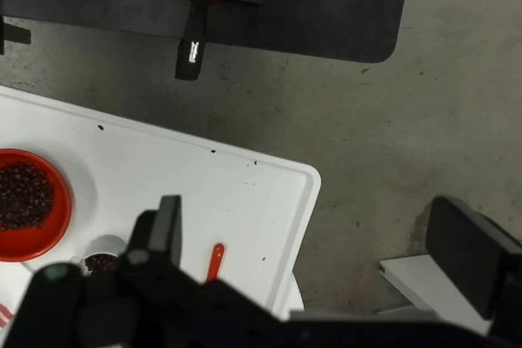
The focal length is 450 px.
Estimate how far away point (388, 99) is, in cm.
156.0
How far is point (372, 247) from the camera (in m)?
1.682
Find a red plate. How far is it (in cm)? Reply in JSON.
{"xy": [15, 245], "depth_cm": 68.0}
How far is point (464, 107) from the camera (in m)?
1.600
